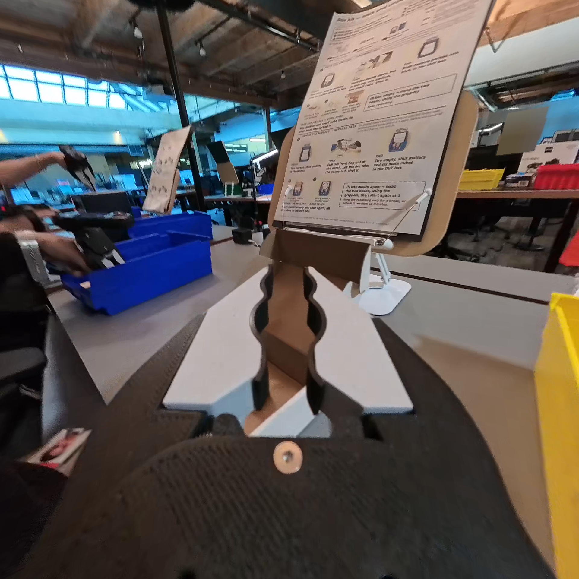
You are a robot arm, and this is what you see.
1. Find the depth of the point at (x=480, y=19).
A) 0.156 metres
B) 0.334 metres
B
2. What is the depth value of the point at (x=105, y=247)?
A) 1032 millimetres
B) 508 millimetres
B
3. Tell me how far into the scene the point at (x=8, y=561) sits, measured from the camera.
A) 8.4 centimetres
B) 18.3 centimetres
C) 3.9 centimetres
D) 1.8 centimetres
B
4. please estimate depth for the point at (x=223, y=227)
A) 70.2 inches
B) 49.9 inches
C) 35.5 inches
B
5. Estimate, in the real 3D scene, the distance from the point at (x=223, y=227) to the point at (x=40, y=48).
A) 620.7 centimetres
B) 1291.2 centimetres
A
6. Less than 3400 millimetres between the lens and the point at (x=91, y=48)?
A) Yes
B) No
B
